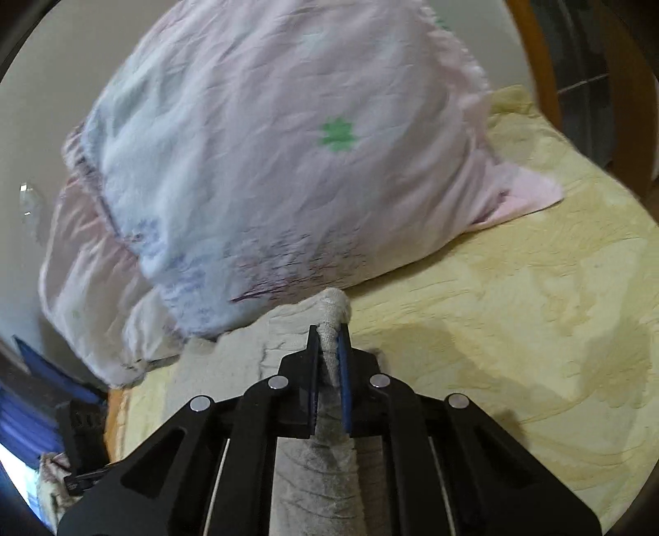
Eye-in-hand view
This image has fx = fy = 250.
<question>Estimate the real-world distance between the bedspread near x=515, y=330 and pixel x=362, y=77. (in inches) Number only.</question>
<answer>7.6</answer>
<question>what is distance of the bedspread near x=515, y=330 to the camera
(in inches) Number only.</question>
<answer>5.3</answer>
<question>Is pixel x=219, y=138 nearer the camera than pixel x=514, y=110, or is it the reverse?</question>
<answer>pixel x=219, y=138</answer>
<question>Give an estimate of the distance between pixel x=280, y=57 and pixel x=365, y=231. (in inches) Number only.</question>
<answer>5.3</answer>
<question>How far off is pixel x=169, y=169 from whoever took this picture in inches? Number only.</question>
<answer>6.5</answer>
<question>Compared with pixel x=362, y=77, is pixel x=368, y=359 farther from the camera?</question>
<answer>Nope</answer>
